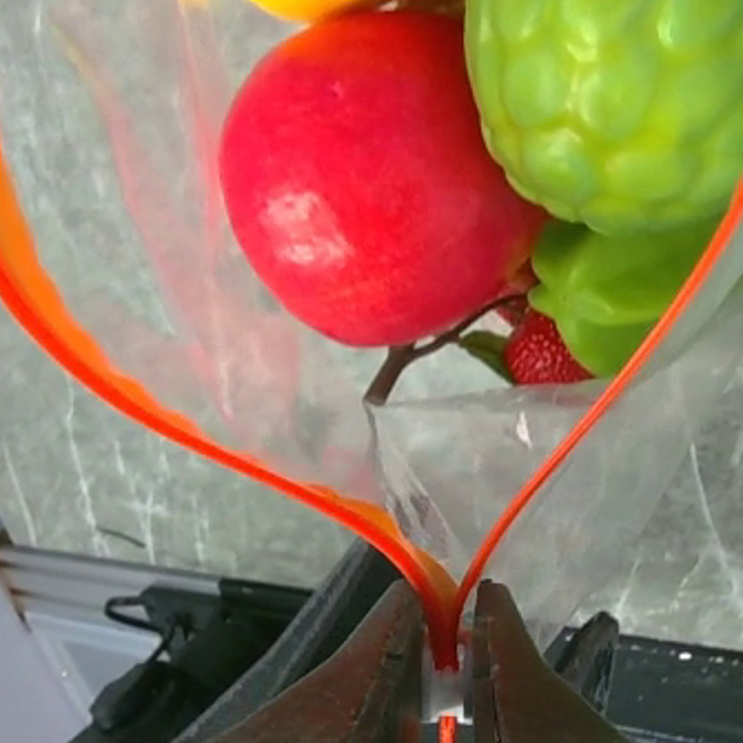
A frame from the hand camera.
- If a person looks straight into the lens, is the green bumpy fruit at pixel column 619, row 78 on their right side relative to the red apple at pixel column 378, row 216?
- No
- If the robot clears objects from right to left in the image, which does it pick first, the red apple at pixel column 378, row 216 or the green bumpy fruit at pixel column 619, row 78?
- The green bumpy fruit
